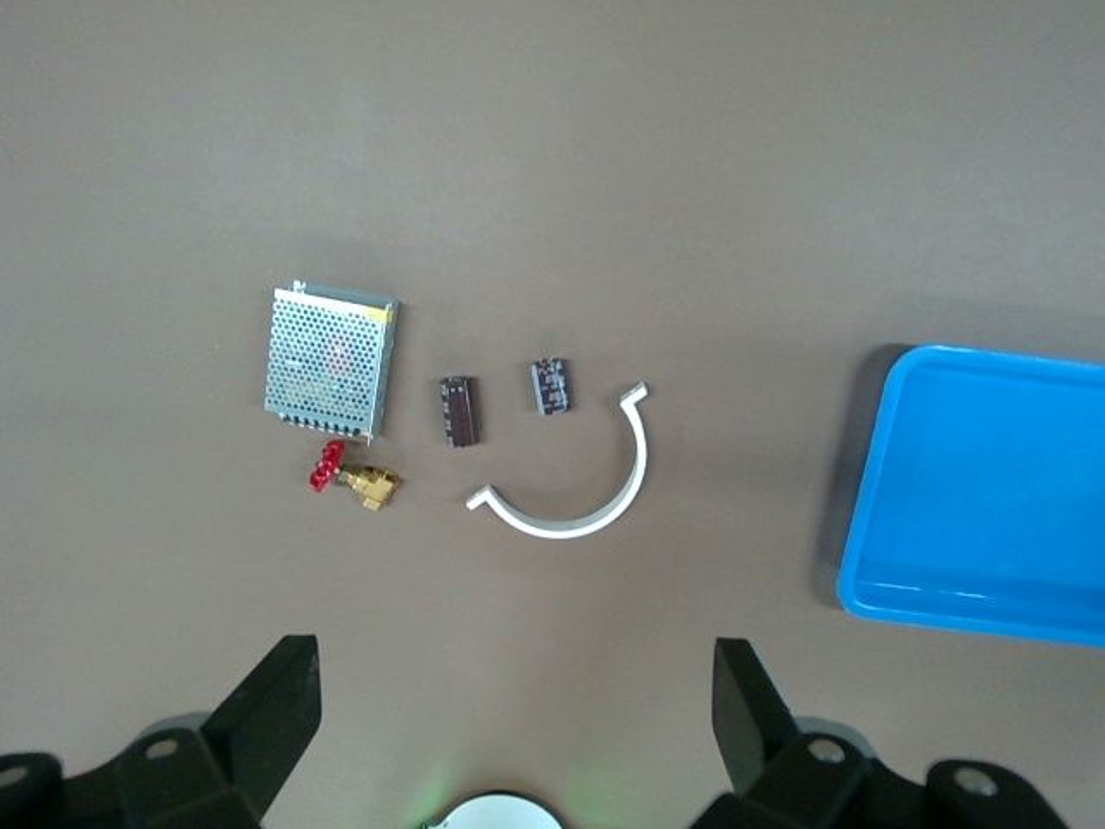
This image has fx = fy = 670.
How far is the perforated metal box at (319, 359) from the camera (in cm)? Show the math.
True size ~ 10.5 cm
Opposite edges: (269, 352), (387, 369)
Size in pixels = sqrt((387 - 269)**2 + (369 - 352)**2) = 119 px
Depth = focal length * true size / size in pixels = 670 * 10.5 / 119 = 59.1 cm
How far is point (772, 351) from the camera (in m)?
0.605
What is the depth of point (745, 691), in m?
0.125
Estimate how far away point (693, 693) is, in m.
0.693
